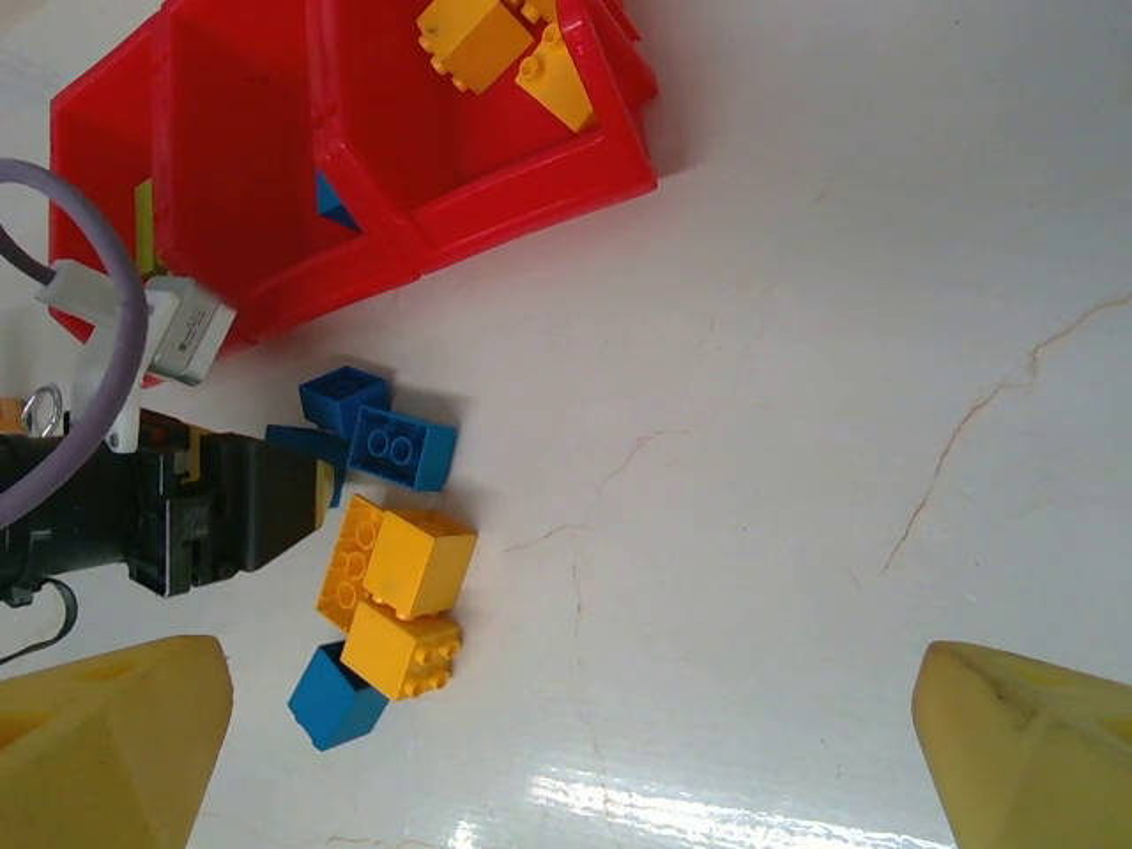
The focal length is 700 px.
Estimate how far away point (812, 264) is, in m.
0.260
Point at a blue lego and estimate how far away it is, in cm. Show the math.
Position in the image: (336, 706)
Endpoints: (309, 666), (360, 736)
Span in the image = sqrt((360 - 309)**2 + (736 - 666)**2) = 87 px
True span ~ 4.3 cm
Distance from the camera = focal length * true span / span in the image = 700 * 4.3 / 87 = 34.6 cm
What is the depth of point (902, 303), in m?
0.243
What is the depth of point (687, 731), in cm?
26.8
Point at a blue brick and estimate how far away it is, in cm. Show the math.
Position in the image: (336, 397)
Endpoints: (311, 422), (373, 375)
Span in the image = sqrt((373 - 311)**2 + (422 - 375)**2) = 78 px
True span ~ 3.9 cm
Distance from the camera = focal length * true span / span in the image = 700 * 3.9 / 78 = 35.0 cm
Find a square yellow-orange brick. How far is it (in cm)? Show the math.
Position in the image: (421, 552)
Endpoints: (401, 617), (435, 511)
Span in the image = sqrt((435 - 401)**2 + (617 - 511)**2) = 111 px
True span ~ 5.0 cm
Distance from the camera = focal length * true span / span in the image = 700 * 5.0 / 111 = 31.5 cm
